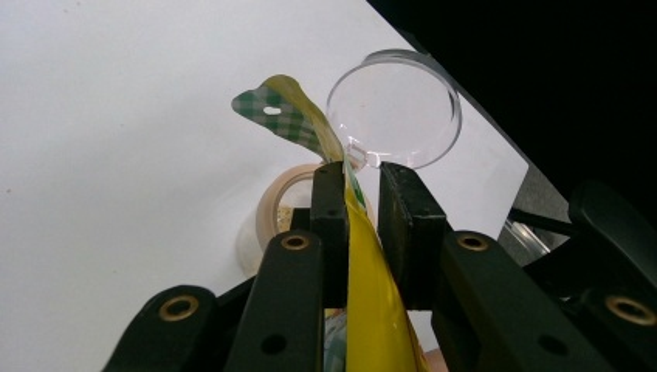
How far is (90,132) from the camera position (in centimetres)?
26.6

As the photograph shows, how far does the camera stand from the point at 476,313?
0.193 feet

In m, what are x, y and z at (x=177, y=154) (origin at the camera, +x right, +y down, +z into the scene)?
(-0.130, -0.028, 0.288)

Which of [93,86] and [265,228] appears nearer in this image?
[265,228]

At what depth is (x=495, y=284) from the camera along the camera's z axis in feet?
0.204

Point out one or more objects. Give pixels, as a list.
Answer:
- clear round dish (395,109)

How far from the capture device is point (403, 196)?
0.089 metres

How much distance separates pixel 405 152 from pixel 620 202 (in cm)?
37.4

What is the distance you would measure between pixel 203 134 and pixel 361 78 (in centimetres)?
17.5

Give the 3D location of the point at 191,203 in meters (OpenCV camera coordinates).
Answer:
(-0.114, 0.015, 0.278)

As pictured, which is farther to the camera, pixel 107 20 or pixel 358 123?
pixel 107 20

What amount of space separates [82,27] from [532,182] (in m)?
1.663

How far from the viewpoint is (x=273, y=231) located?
202mm

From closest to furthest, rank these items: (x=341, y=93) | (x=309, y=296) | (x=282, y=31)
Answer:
(x=309, y=296)
(x=341, y=93)
(x=282, y=31)

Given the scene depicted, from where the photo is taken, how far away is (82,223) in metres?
0.242

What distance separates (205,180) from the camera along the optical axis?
0.950 ft

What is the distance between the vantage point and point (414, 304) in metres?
0.085

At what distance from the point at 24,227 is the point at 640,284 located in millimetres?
589
